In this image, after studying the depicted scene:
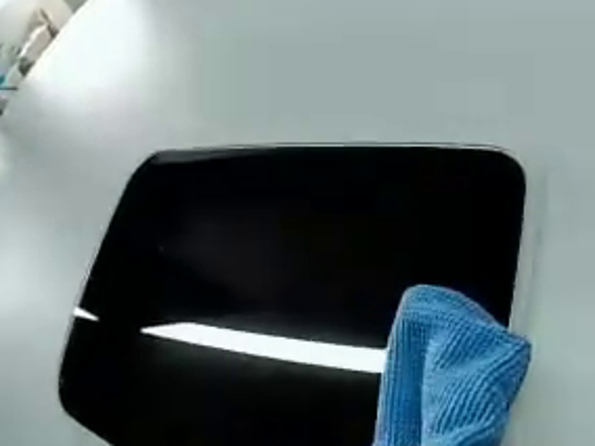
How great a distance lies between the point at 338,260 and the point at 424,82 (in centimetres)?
10.4

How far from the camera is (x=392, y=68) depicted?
0.733ft

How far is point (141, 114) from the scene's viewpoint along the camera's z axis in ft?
1.057

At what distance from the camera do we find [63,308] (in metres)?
0.255

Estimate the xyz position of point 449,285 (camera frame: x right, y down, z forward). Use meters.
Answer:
(0.053, 0.022, 0.146)

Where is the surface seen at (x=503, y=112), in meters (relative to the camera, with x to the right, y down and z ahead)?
(0.090, -0.052, 0.179)

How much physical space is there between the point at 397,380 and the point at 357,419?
0.026 m

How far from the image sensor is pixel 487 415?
8.8 cm

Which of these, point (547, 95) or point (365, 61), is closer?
point (547, 95)

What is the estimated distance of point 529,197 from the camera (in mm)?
149

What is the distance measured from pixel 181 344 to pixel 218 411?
0.123 ft

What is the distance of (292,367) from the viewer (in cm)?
15.8

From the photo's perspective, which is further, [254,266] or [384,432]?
[254,266]

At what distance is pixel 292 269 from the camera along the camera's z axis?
0.589ft

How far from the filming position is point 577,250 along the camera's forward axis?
134 millimetres

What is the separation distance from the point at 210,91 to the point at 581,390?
10.81 inches

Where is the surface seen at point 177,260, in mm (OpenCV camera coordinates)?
(-61, 17, 214)

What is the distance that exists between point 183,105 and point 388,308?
21.6cm

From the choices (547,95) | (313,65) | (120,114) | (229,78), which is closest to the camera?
(547,95)

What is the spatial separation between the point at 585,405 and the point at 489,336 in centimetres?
4.9

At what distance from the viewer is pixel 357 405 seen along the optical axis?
0.140 meters

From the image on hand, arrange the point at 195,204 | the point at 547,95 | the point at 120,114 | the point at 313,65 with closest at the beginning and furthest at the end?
the point at 547,95, the point at 195,204, the point at 313,65, the point at 120,114

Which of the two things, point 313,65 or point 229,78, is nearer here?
point 313,65
